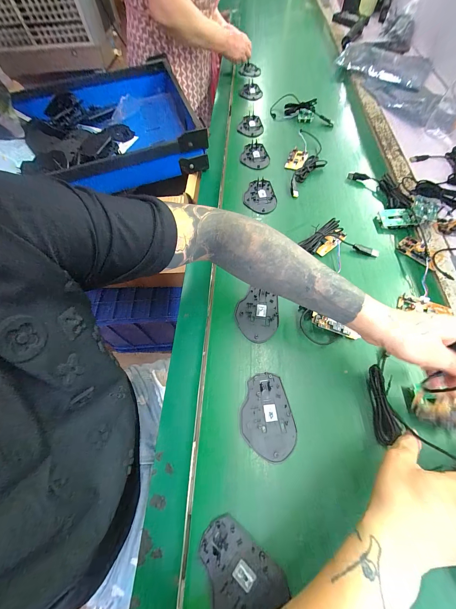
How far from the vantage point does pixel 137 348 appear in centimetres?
114.9

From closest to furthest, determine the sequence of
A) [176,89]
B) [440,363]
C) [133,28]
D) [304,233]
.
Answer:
[440,363], [304,233], [176,89], [133,28]

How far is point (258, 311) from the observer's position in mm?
406

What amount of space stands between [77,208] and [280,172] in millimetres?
524

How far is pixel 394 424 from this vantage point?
30.1cm

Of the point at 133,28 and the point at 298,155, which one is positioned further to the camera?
the point at 133,28

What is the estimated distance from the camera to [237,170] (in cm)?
61.4

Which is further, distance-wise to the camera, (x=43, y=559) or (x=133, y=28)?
(x=133, y=28)

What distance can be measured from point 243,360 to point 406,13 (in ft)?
5.398

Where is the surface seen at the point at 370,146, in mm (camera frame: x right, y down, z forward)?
(835, -923, 1376)

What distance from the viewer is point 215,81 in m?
0.963

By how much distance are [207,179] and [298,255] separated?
1.485 ft

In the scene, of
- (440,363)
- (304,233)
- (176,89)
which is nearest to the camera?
(440,363)

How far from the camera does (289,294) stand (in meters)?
0.306

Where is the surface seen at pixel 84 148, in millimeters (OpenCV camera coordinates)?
(-396, -429, 648)

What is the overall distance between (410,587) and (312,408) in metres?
0.169

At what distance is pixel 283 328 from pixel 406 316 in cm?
17.0

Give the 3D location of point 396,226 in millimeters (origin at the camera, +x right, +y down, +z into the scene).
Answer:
(350, -162, 488)

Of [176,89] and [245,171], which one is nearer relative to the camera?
[245,171]

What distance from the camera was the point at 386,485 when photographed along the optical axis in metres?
0.226

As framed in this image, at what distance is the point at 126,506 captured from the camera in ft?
1.218

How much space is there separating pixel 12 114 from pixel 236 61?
0.762 metres

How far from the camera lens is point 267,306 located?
40.9cm
